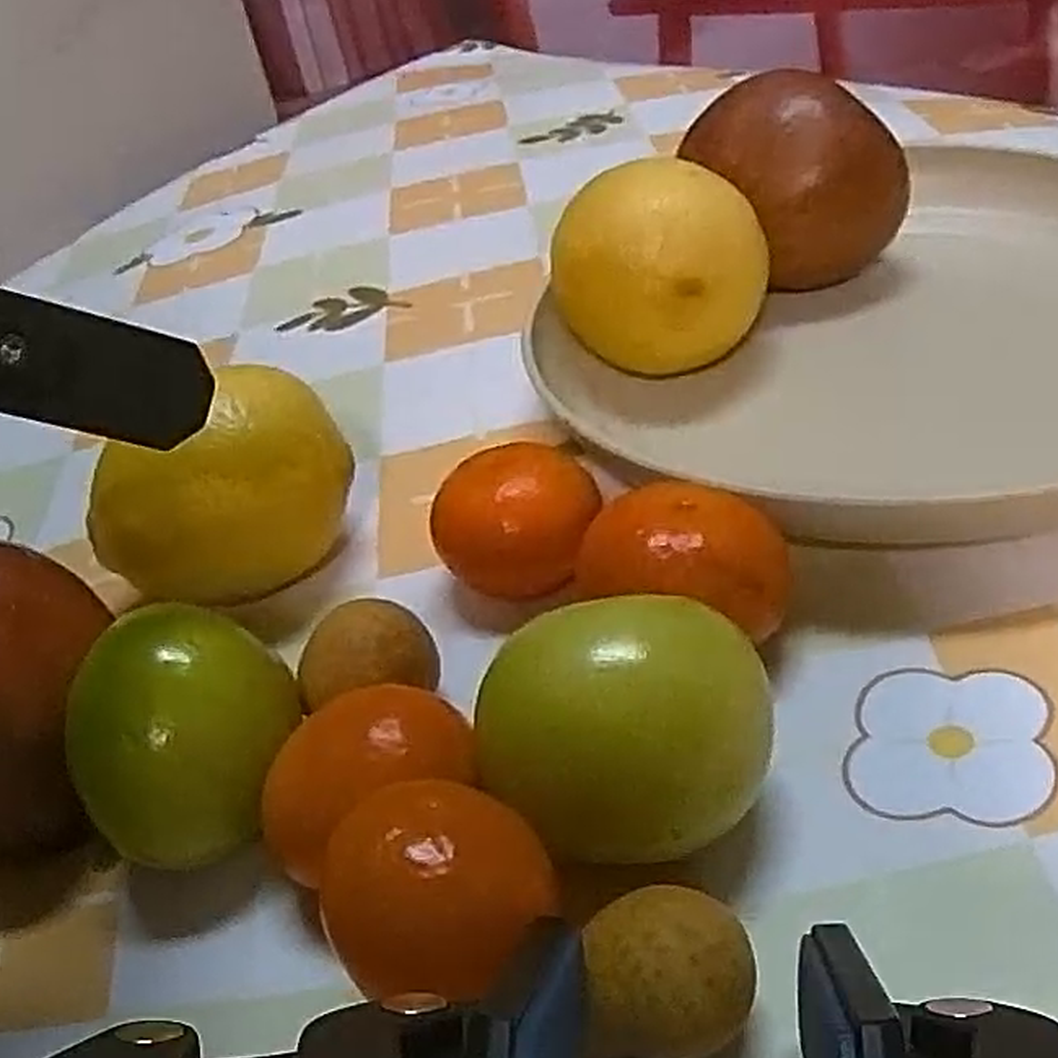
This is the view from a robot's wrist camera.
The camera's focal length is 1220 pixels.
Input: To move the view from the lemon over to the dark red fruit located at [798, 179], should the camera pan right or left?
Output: right
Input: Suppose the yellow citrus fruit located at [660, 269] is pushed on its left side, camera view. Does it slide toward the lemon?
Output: no
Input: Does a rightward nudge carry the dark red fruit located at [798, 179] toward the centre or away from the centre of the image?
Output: away from the centre
